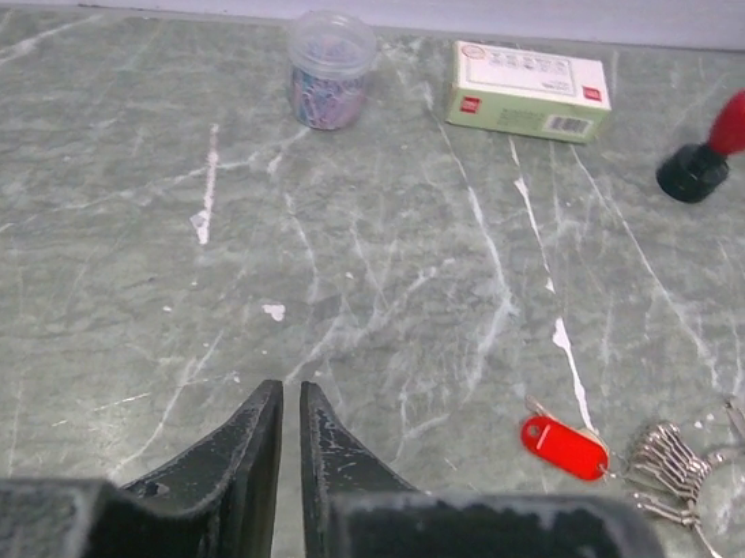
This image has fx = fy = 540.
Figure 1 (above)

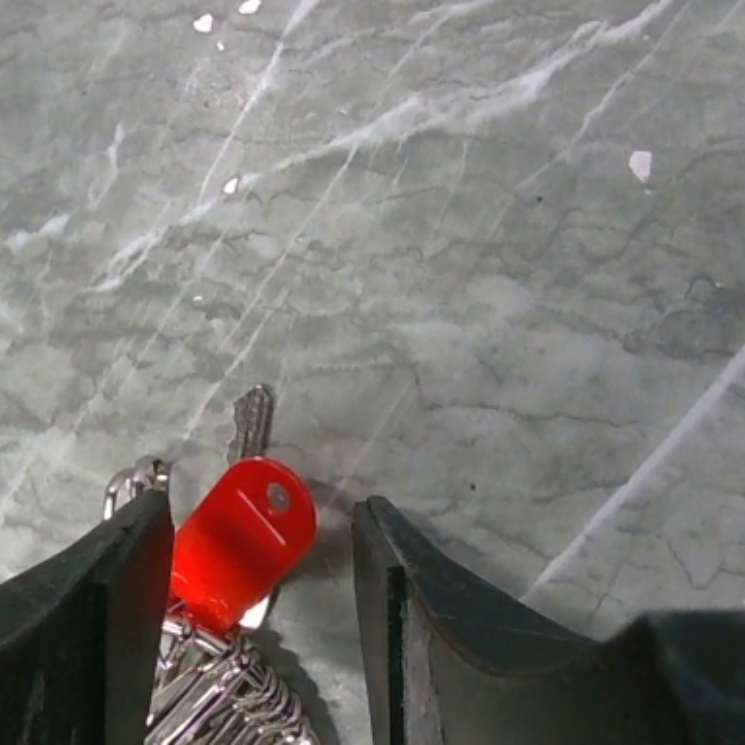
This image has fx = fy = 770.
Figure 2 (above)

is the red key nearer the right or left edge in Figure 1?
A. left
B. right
B

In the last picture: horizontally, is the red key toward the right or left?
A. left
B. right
A

